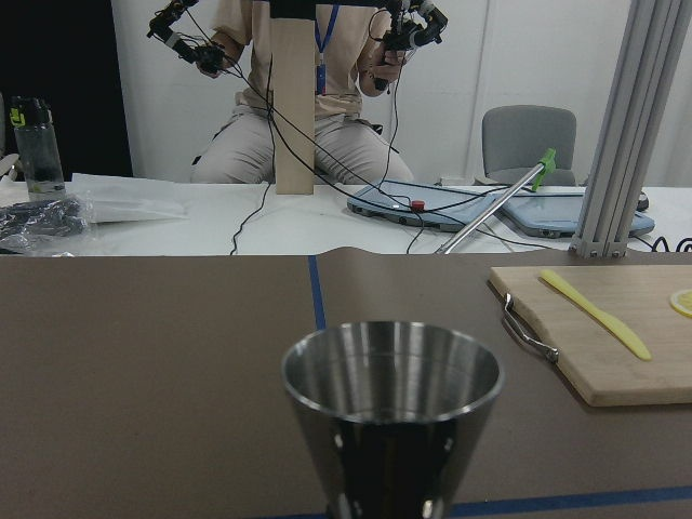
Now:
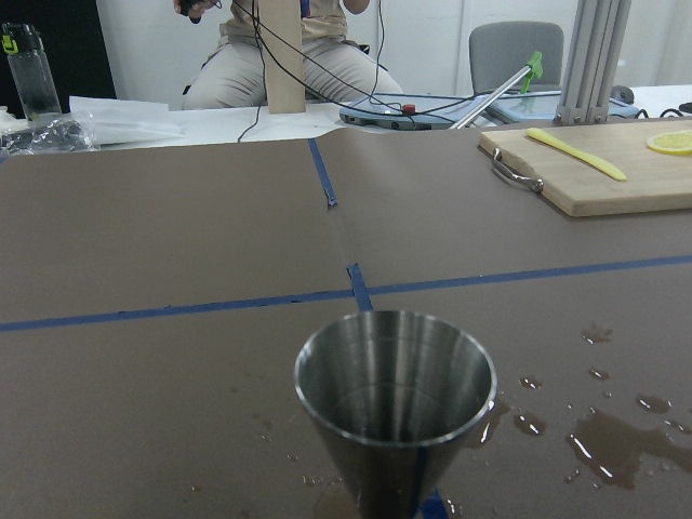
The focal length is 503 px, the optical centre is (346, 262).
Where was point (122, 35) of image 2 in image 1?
[141, 91]
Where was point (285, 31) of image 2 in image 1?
[298, 117]
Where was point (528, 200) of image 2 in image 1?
[541, 372]
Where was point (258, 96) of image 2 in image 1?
[268, 170]
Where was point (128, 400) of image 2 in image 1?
out of view
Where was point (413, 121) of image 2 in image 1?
[421, 219]
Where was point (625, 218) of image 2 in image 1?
[650, 413]
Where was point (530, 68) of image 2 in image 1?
[543, 166]
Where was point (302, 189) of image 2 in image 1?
[294, 334]
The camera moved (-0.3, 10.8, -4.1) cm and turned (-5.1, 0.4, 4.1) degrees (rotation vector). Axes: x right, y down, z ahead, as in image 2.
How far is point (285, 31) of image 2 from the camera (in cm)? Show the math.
Same point in image 1: (298, 117)
Lens distortion: small
Without the rotation = (298, 117) rotated by (5.1, -0.4, -4.1) degrees = (281, 71)
Shift in y = 71 - 31 = 40 px
Pixels from centre = 71 - 262 = -191 px
Depth = (focal length * move down - pixels from centre * move ahead) / shift = (503 * 10.8 - (-191) * (-4.1)) / 40 = (5432.4 - 783.1) / 40 = 4649.3 / 40 = 116.2 cm
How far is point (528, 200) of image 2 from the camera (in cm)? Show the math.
Same point in image 1: (541, 372)
Lens distortion: small
Without the rotation = (541, 372) rotated by (5.1, -0.4, -4.1) degrees = (540, 312)
Shift in y = 312 - 200 = 112 px
Pixels from centre = 312 - 262 = 50 px
Depth = (focal length * move down - pixels from centre * move ahead) / shift = (503 * 10.8 - 50 * (-4.1)) / 112 = (5432.4 - (-205)) / 112 = 5637.4 / 112 = 50.3 cm
